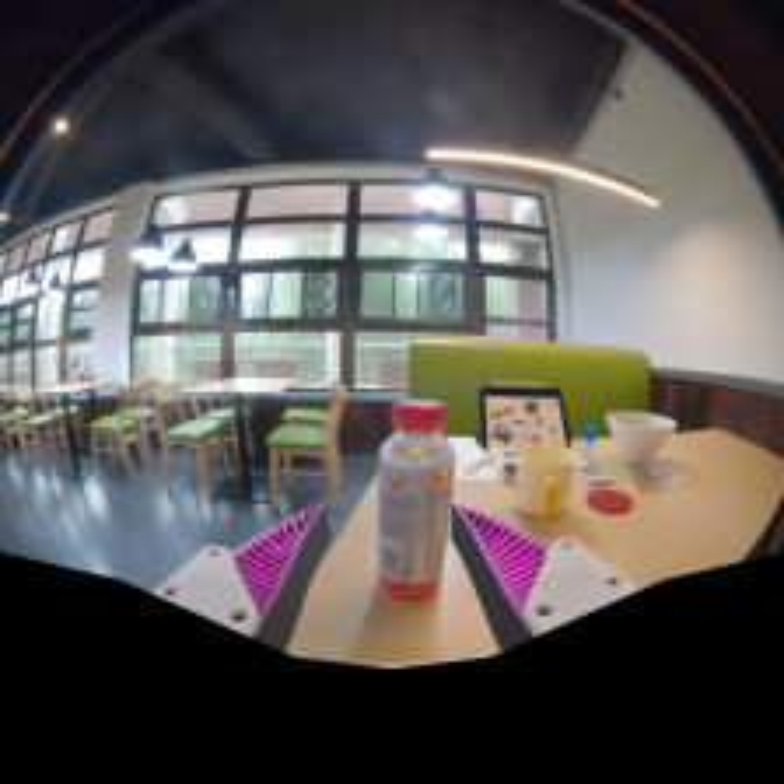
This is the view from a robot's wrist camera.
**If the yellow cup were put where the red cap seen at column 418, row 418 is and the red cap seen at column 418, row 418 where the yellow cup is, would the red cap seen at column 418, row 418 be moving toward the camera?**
no

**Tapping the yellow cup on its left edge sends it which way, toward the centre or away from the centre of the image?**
away from the centre

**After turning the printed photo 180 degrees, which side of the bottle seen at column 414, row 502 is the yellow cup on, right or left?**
left

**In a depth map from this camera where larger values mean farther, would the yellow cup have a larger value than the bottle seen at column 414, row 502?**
yes

